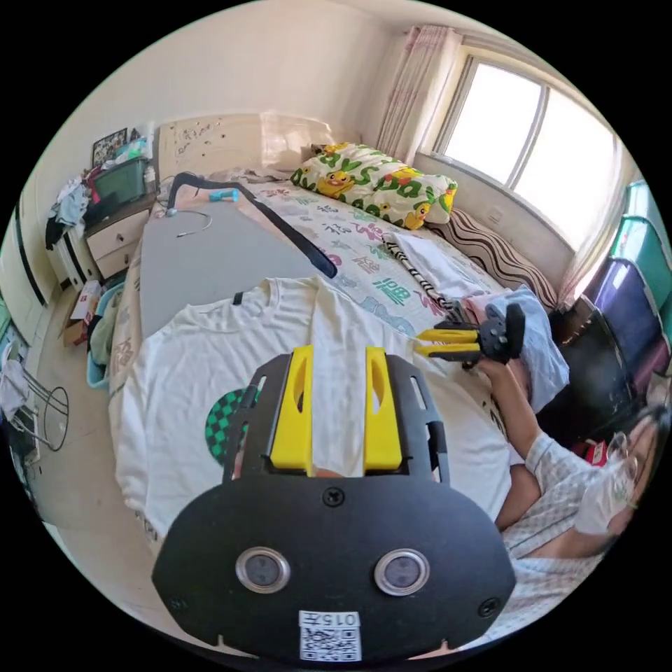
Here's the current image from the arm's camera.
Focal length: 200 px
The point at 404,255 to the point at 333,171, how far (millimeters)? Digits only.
996
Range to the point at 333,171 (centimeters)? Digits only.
109.2
